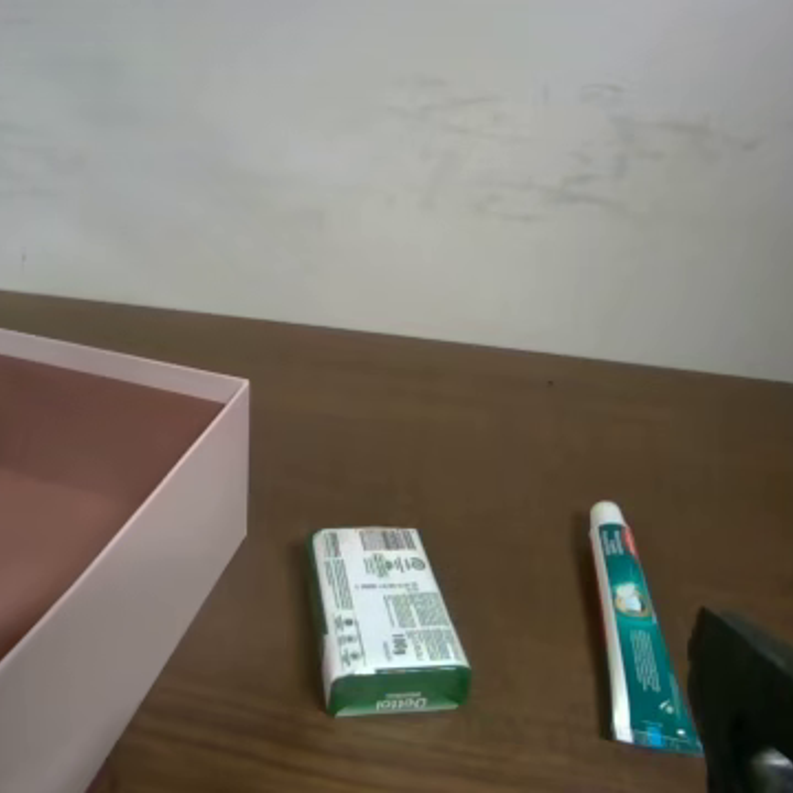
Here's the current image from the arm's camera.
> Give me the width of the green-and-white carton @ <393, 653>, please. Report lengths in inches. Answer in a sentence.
That'd be about 2.1 inches.
